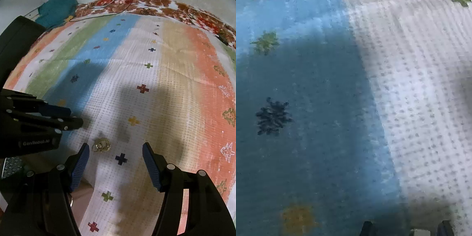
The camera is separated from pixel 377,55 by 0.150 meters.
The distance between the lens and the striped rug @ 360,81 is 0.144 meters.
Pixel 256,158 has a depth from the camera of 0.134 meters.
